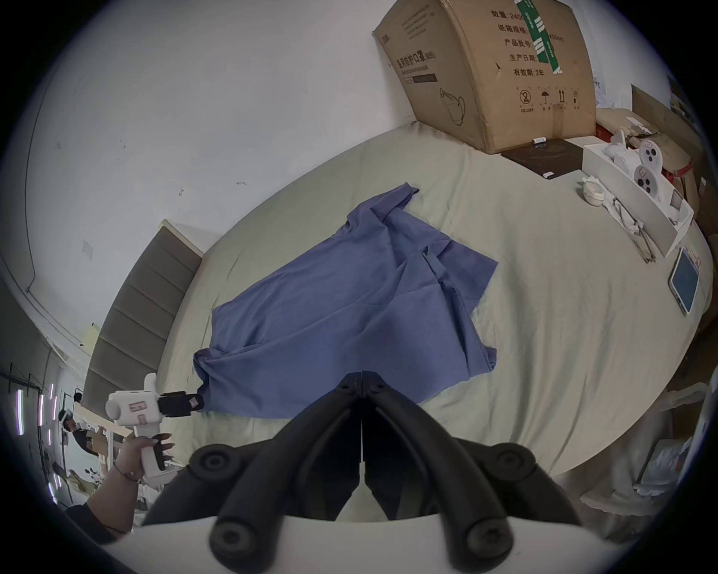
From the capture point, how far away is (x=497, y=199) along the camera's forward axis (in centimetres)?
31.3

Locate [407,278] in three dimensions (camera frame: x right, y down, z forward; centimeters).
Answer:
(6.2, -1.1, 26.8)

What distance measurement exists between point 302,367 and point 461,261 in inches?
11.19

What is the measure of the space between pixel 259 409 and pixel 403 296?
295mm

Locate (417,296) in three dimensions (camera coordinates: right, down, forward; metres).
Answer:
(0.070, 0.011, 0.245)

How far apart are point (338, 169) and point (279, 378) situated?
0.739 m

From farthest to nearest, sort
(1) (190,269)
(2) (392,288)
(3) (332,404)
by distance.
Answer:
(1) (190,269) > (2) (392,288) > (3) (332,404)

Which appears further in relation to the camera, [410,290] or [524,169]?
[524,169]

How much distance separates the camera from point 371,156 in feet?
2.223

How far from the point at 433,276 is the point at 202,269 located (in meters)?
1.197

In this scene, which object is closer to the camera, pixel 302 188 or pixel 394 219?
pixel 394 219

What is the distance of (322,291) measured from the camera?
1.245 feet

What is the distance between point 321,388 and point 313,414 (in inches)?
8.90

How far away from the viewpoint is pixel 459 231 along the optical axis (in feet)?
1.035

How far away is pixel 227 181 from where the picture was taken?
90.0cm

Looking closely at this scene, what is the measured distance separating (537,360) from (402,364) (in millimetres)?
157

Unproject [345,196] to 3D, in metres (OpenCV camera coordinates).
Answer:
(-0.038, -0.258, 0.563)

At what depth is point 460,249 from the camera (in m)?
0.286

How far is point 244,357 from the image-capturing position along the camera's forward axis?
37.0cm

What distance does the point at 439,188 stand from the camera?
0.400m

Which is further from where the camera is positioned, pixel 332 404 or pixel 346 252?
pixel 346 252

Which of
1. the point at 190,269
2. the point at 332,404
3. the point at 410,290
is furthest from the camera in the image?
the point at 190,269

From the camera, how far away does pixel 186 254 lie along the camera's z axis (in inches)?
41.11
